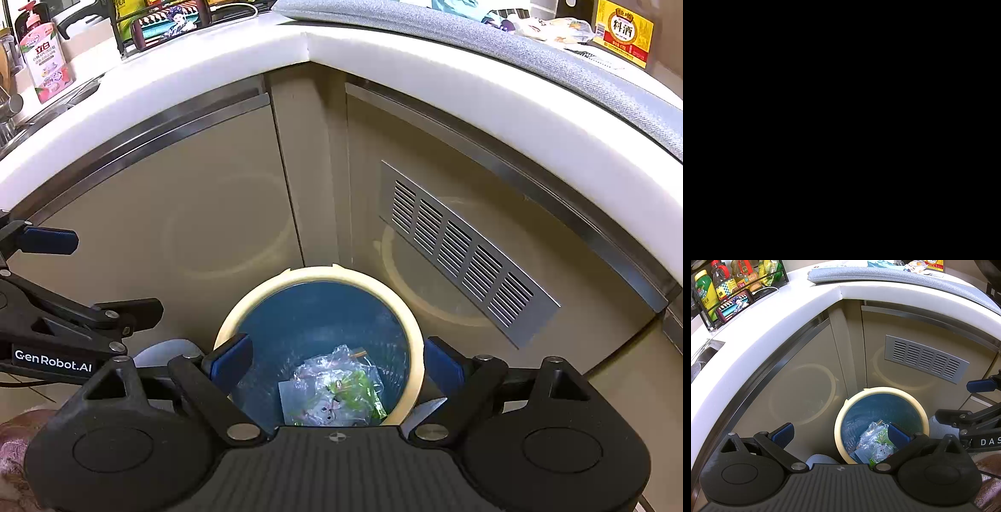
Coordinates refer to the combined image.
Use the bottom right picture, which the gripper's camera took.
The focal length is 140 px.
distance camera to the surface at [866, 319]	34 cm
the surface at [929, 294] distance to camera	19 cm
the round bin @ [884, 389] depth (from camera)	49 cm
